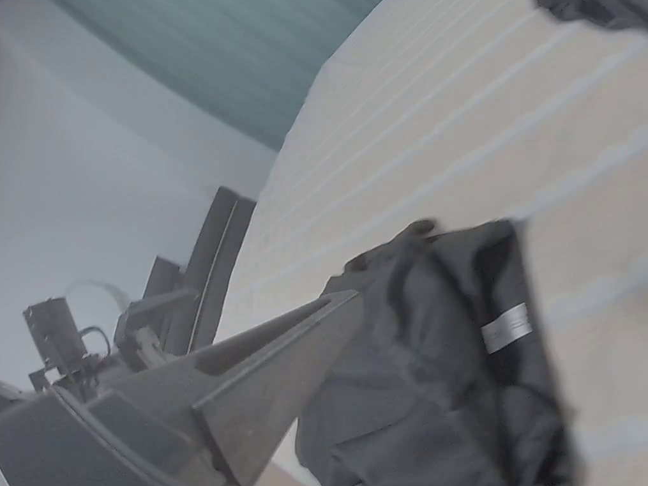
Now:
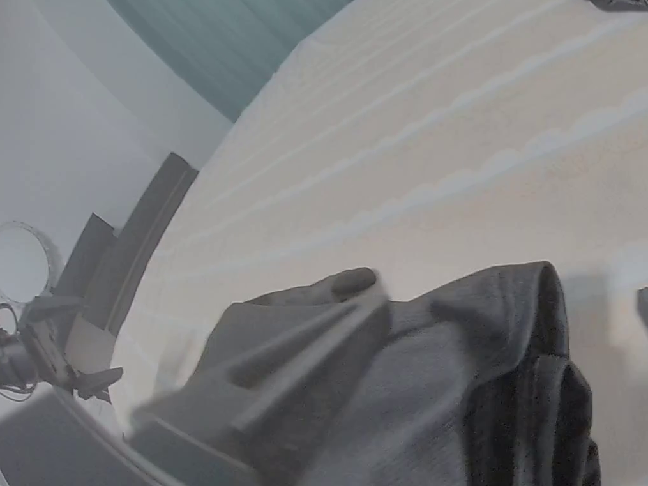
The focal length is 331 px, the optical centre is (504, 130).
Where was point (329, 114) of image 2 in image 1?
[375, 126]
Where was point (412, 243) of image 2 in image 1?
[455, 196]
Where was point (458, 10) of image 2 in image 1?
[459, 28]
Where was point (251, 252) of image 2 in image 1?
[338, 239]
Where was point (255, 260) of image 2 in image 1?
[343, 242]
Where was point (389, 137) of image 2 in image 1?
[427, 135]
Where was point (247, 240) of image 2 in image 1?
[331, 232]
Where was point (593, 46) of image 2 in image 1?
[550, 51]
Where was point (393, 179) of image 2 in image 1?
[436, 161]
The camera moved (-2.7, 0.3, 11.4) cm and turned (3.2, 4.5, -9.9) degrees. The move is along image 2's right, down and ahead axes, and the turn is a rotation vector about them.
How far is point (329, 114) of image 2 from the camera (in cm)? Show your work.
Same point in image 1: (375, 126)
Lens distortion: too large to triangulate
Depth by eye: about 40.3 cm
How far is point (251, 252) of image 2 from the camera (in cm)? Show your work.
Same point in image 1: (338, 239)
Lens distortion: too large to triangulate
Depth by eye: about 28.3 cm
